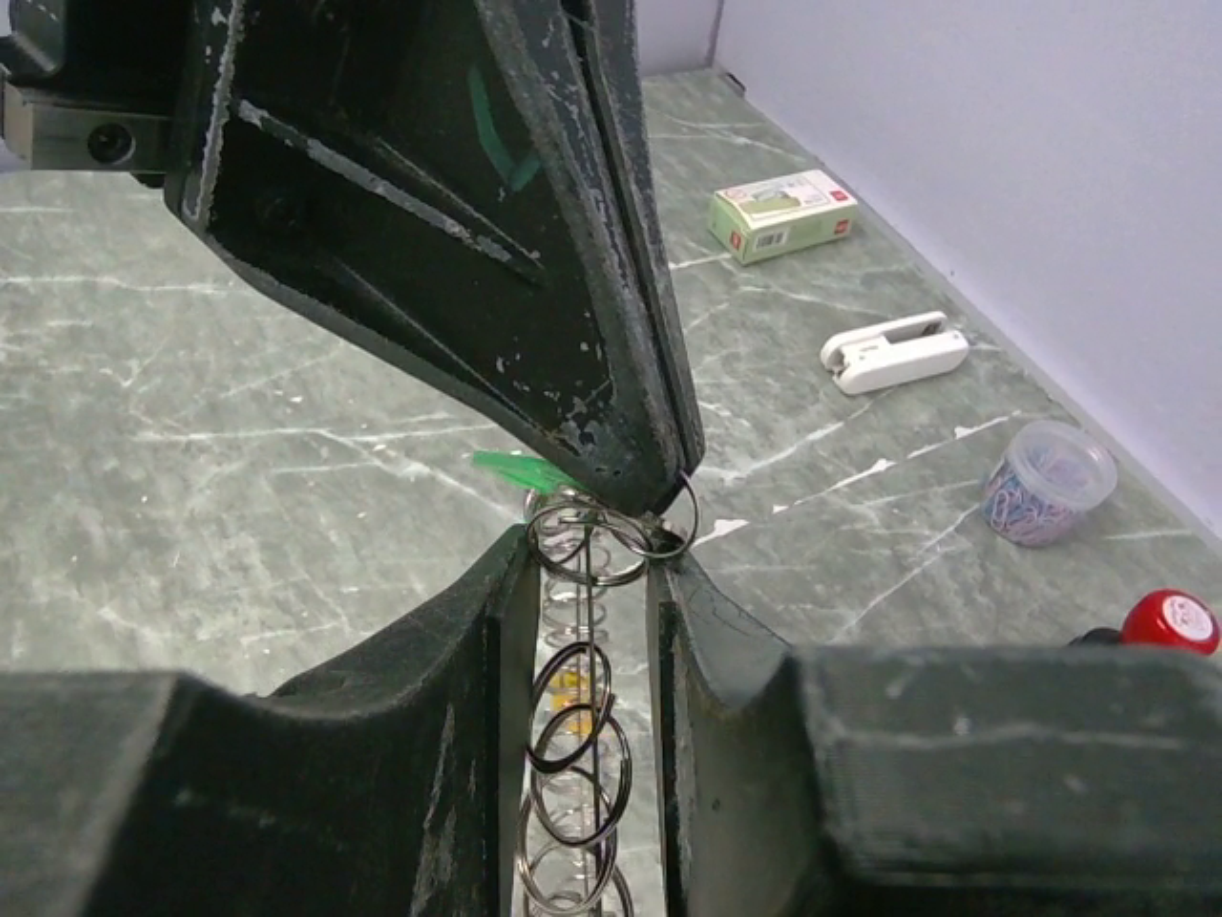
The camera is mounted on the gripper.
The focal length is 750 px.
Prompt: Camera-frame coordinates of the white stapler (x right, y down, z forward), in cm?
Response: (20.1, -7.3, 52.2)

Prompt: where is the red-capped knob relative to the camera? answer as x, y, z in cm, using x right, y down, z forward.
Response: (26.2, 8.0, 35.5)

